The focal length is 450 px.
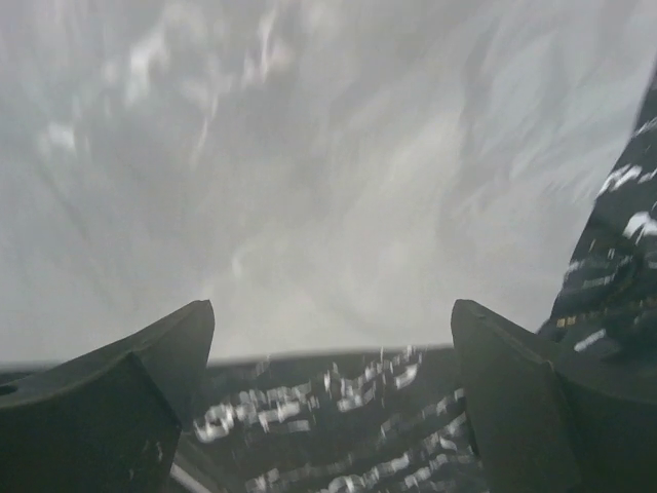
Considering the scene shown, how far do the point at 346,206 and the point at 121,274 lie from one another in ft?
0.539

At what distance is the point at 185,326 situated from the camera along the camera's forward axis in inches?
4.75

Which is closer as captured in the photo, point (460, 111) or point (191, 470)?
point (460, 111)

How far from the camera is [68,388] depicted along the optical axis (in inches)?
2.97

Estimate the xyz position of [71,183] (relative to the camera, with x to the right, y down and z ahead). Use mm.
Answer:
(-161, -39, 280)

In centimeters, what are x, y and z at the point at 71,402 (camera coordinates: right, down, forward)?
(-4.1, 2.5, 7.0)

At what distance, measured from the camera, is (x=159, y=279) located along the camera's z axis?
1.044ft

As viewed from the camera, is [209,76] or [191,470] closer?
[209,76]

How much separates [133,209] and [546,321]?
1.120 ft

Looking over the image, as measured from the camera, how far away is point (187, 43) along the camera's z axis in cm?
25.2

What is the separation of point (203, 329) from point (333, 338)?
23.1 cm

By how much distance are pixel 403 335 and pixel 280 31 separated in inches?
9.62

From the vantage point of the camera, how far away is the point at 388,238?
0.325 metres

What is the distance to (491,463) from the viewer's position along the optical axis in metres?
0.110

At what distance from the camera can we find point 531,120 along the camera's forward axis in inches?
11.69

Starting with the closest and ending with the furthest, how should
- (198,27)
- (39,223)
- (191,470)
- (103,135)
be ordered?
(198,27), (103,135), (39,223), (191,470)

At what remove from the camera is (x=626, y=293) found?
0.377 metres
